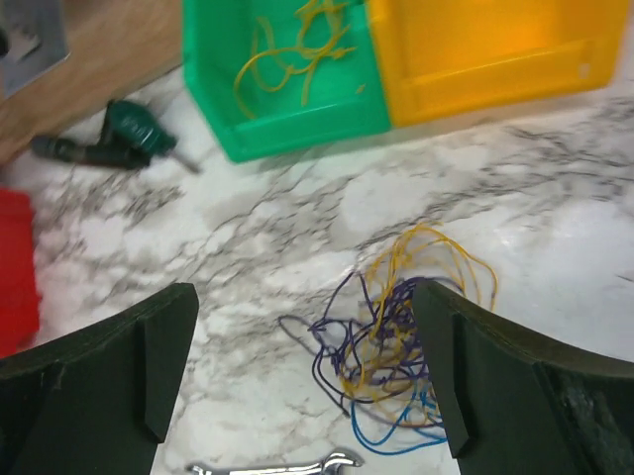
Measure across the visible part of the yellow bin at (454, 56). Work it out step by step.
Actual size ≈ 12.1 cm
Edges: (379, 62), (614, 62)
Apparent size = 614 - 379 = 235 px
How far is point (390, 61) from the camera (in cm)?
21.6
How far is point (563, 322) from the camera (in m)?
0.230
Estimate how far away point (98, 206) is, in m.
0.371
